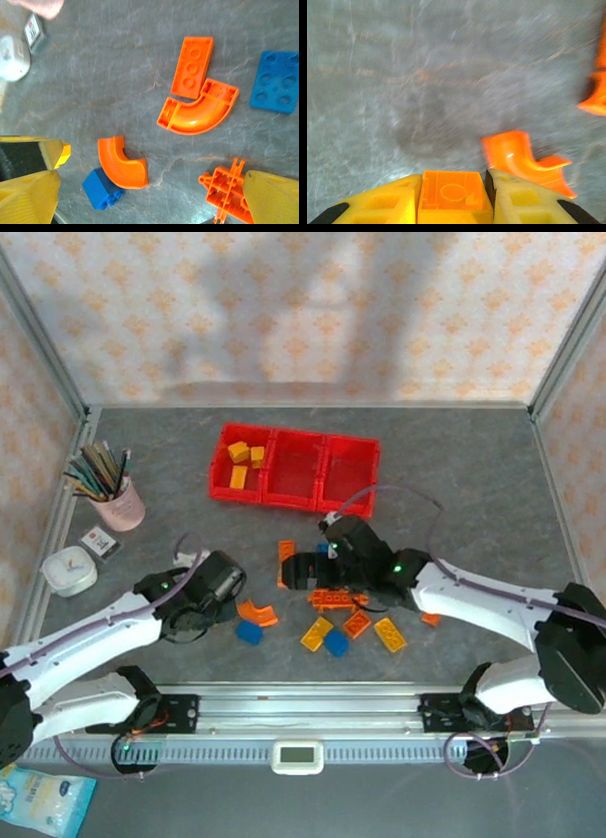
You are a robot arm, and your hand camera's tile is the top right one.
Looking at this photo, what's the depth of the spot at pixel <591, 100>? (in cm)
15.5 centimetres
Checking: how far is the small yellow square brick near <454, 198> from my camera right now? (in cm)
8.7 centimetres
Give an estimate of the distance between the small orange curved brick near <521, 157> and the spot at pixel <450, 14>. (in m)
0.126 metres
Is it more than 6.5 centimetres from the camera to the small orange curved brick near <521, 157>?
yep
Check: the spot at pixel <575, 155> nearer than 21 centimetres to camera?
yep
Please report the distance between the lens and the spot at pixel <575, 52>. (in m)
0.163 metres
